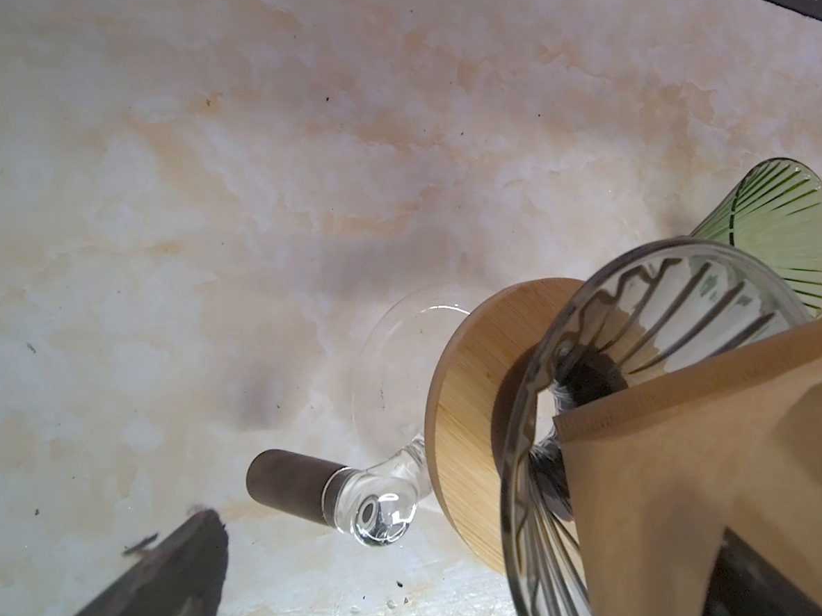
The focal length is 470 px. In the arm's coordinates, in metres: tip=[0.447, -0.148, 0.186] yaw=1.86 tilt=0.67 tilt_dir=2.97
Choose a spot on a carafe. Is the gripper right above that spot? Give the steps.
Carafe: pixel (393, 347)
Going straight down, the gripper lands at: (335, 415)
Offset right in the picture ≈ 0.032 m
Offset up in the picture ≈ 0.033 m
Picture right, in the arm's axes = (cos(yaw), sin(yaw)) = (cos(1.86), sin(1.86)) = (-0.285, 0.958)
Picture up, in the arm's axes = (-sin(yaw), cos(yaw)) = (-0.958, -0.285)
Move = offset right * picture right + offset up * picture up = 0.032 * (-0.285, 0.958) + 0.033 * (-0.958, -0.285) = (-0.041, 0.021) m
Goal = tip + move = (0.447, -0.148) + (-0.041, 0.021) = (0.406, -0.127) m
Length of the move = sqrt((-0.041)^2 + 0.021^2) = 0.046 m
Lined up (within 0.02 m)? 0.046 >= 0.02, so no
